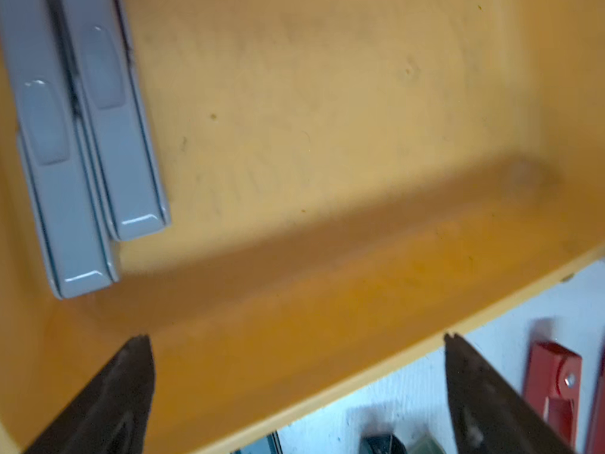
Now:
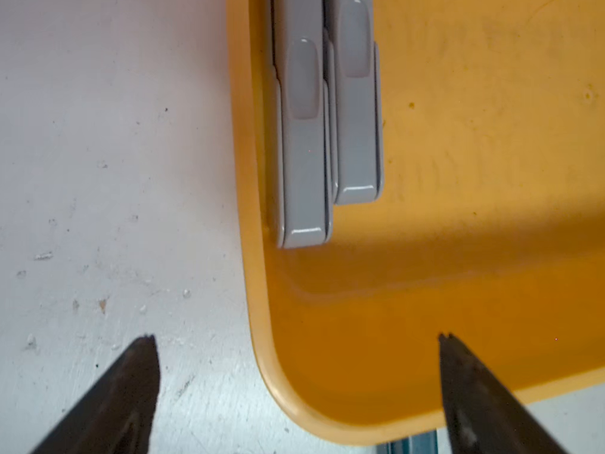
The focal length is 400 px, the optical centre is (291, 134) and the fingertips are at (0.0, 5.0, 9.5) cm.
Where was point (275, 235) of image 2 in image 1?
[48, 289]
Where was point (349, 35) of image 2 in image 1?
[94, 65]
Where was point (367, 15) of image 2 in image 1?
[111, 41]
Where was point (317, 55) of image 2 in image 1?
[58, 93]
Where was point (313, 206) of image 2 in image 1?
[86, 250]
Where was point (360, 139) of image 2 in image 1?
[128, 170]
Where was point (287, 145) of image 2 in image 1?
[39, 195]
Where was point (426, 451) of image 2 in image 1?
out of view
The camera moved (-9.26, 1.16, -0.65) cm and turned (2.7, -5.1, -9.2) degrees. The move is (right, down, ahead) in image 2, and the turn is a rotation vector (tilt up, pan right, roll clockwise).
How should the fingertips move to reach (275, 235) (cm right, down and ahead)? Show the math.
In image 1: (48, 289)
Lens distortion: small
Without the rotation = (48, 289) rotated by (-2.7, 5.1, 9.2) degrees = (69, 265)
Shift in x = 69 - 275 = -206 px
Pixels from centre = 69 - 291 = -222 px
Depth = (focal length * move right - pixels from centre * move ahead) / shift = (400 * (-9.26) - (-222) * (-0.65)) / (-206) = (-3704 - 144.3) / (-206) = -3848.3 / (-206) = 18.7 cm
Right of the camera: about -0.7 cm
Down from the camera: about 4.4 cm
Offset = (right, down, depth) - fingertips = (-0.7, 4.4, 18.7) - (0.0, 5.0, 9.5) = (-0.7, -0.6, 9.2) cm
Between the fingers? no
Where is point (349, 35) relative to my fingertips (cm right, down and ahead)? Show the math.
In image 1: (94, 65)
Lens distortion: small
Without the rotation = (94, 65) rotated by (-2.7, 5.1, 9.2) degrees = (149, 60)
Shift in x = 149 - 349 = -200 px
Pixels from centre = 149 - 291 = -142 px
Depth = (focal length * move right - pixels from centre * move ahead) / shift = (400 * (-9.26) - (-142) * (-0.65)) / (-200) = (-3704 - 92.3) / (-200) = -3796.3 / (-200) = 19.0 cm
Right of the camera: about 2.7 cm
Down from the camera: about -4.4 cm
Offset = (right, down, depth) - fingertips = (2.7, -4.4, 19.0) - (0.0, 5.0, 9.5) = (2.7, -9.4, 9.5) cm
Between the fingers? no
